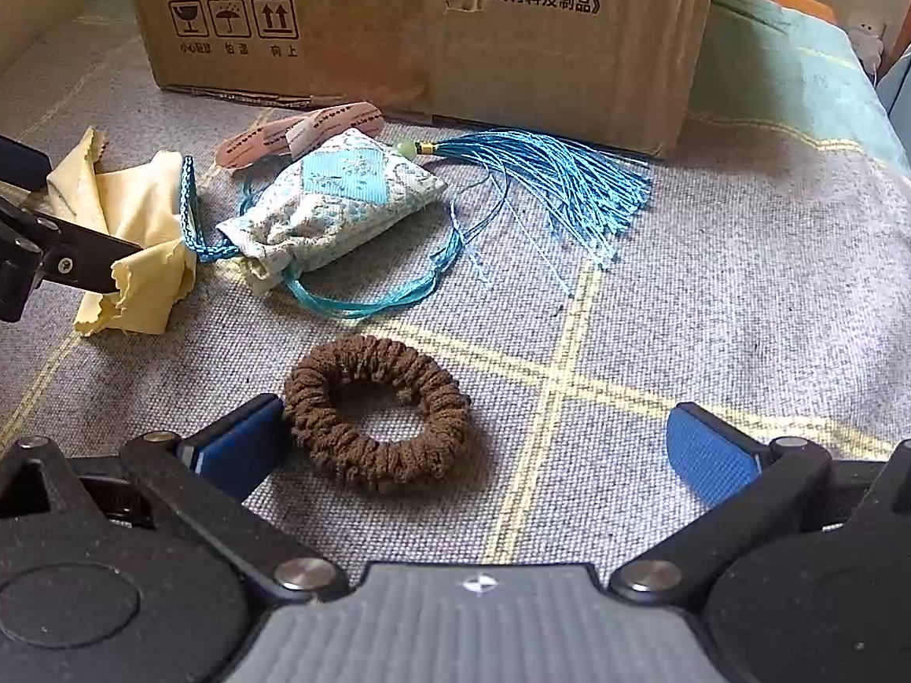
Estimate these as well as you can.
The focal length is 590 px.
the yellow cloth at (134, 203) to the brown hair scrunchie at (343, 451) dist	12.2 centimeters.
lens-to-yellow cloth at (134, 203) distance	18.1 centimeters.
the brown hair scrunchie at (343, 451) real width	4.7 centimeters.
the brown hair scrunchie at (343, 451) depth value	13.3 centimeters.
